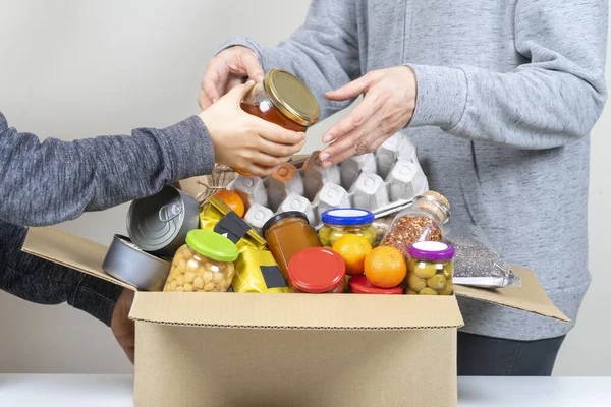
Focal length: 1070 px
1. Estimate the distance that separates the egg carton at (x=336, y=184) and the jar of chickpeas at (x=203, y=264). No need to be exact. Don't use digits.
Thirty-five centimetres.
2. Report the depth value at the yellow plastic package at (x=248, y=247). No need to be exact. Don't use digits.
One hundred forty-three centimetres.
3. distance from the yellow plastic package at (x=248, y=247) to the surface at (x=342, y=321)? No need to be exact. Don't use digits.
Twenty-five centimetres.
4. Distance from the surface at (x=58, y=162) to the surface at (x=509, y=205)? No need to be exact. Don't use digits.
Seventy centimetres.
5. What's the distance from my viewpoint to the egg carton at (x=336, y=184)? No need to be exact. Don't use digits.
One hundred sixty-two centimetres.
